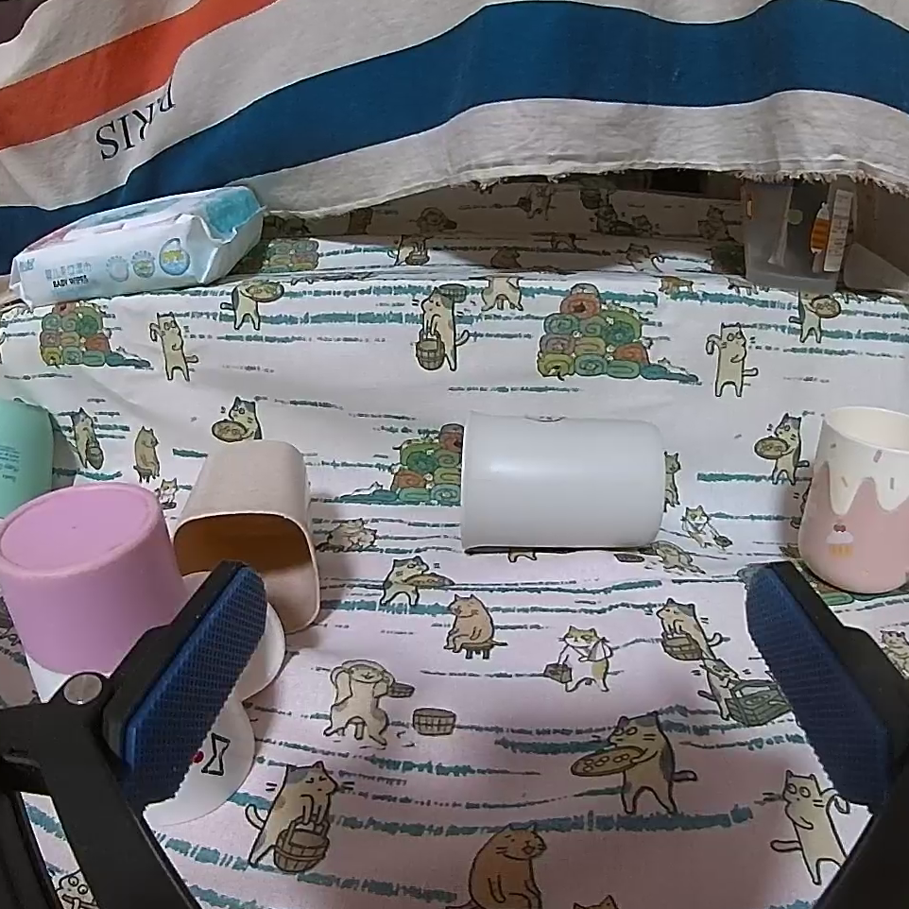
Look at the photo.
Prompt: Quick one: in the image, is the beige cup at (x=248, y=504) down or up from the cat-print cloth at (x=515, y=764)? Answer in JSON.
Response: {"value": "up"}

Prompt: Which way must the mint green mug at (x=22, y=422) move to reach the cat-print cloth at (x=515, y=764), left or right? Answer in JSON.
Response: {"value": "right"}

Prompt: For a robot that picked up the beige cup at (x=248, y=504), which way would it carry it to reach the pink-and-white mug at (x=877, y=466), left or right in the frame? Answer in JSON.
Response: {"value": "right"}

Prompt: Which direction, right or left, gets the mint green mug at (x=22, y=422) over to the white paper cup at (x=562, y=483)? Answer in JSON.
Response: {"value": "right"}

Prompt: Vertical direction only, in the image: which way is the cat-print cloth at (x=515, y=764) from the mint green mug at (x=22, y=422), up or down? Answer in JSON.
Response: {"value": "down"}

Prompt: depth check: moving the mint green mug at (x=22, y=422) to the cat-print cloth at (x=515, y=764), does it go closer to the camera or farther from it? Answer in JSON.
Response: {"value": "closer"}

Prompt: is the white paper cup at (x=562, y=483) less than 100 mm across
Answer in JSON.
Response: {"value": true}

